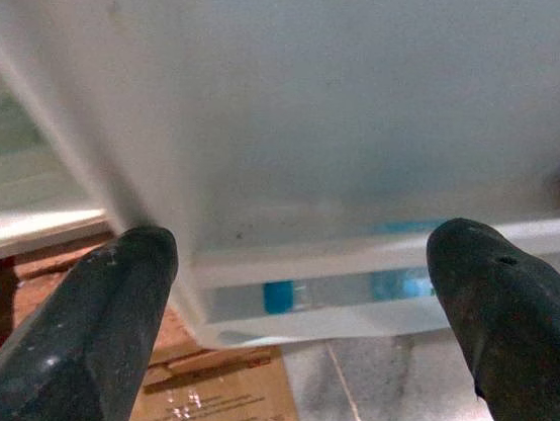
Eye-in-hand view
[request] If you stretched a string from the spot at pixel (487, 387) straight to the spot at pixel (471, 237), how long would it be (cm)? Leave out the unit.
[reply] 3.0
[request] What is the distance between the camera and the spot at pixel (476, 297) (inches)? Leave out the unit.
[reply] 3.0
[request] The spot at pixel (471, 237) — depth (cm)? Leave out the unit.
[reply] 8.7
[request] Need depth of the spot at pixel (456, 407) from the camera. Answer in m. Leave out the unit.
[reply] 0.546
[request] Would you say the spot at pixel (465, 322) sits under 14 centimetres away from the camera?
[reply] yes
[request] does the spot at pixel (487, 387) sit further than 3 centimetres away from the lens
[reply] yes
